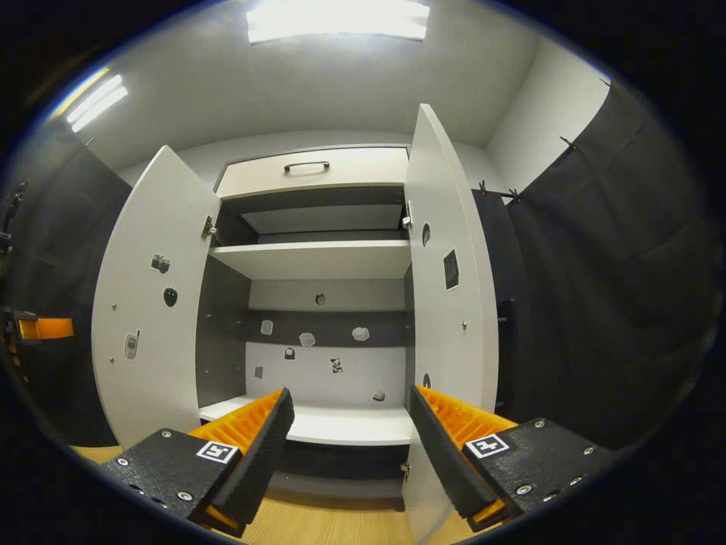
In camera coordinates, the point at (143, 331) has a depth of 10.3 inches.
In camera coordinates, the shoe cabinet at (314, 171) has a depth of 18.1 inches.
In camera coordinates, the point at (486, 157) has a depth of 67.9 inches.
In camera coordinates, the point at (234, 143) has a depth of 64.8 inches.
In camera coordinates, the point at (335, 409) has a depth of 20.1 inches.
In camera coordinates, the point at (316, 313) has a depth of 24.8 inches.
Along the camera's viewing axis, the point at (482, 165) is 66.1 inches out.
